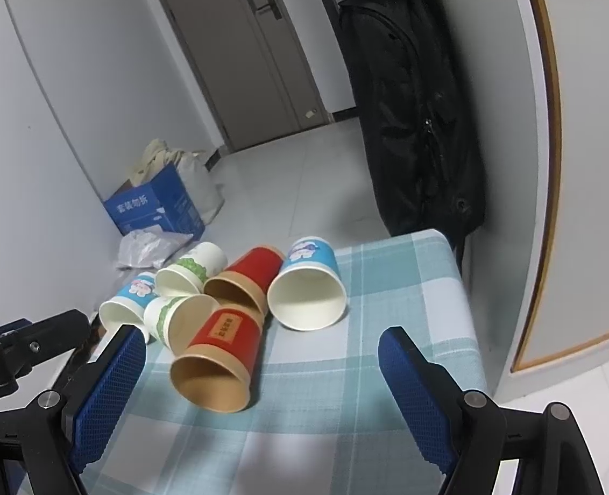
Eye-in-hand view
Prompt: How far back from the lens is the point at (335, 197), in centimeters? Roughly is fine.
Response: 138 centimeters

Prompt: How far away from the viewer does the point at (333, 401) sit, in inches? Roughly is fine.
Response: 9 inches

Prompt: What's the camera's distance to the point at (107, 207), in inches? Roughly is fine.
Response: 48 inches

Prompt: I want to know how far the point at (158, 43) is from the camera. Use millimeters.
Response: 1819 millimeters

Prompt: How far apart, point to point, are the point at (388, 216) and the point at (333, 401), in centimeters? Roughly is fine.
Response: 35 centimeters

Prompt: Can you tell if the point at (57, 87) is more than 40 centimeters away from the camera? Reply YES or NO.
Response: YES

